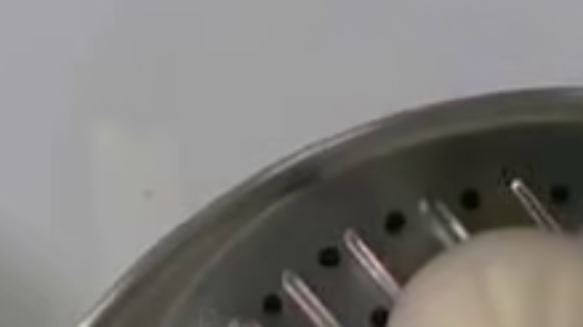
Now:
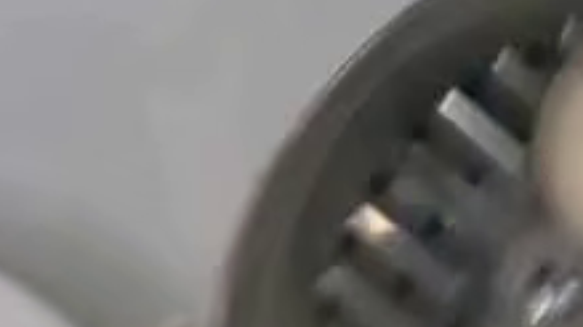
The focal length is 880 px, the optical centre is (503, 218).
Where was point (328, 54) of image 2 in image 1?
[294, 122]
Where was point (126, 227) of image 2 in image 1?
[42, 260]
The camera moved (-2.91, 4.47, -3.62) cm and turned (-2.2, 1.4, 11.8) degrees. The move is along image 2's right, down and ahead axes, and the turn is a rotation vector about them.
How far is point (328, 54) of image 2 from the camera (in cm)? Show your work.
Same point in image 1: (294, 122)
Lens distortion: small
With the camera's turn undone = (294, 122) rotated by (2.2, -1.4, -11.8) degrees = (252, 135)
Shift in y = 135 − 54 = 81 px
Pixels from centre = 135 − 218 = -83 px
Depth = (focal length × move down − pixels from centre × move ahead) ÷ shift = (880 × 4.47 − (-83) × (-3.62)) ÷ 81 = (3933.6 − 300.46) ÷ 81 = 3633.14 ÷ 81 = 44.9 cm
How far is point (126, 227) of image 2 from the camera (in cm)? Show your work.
Same point in image 1: (42, 260)
Lens distortion: small
With the camera's turn undone = (42, 260) rotated by (2.2, -1.4, -11.8) degrees = (31, 323)
Shift in y = 323 − 227 = 96 px
Pixels from centre = 323 − 218 = 105 px
Depth = (focal length × move down − pixels from centre × move ahead) ÷ shift = (880 × 4.47 − 105 × (-3.62)) ÷ 96 = (3933.6 − (-380.1)) ÷ 96 = 4313.7 ÷ 96 = 44.9 cm
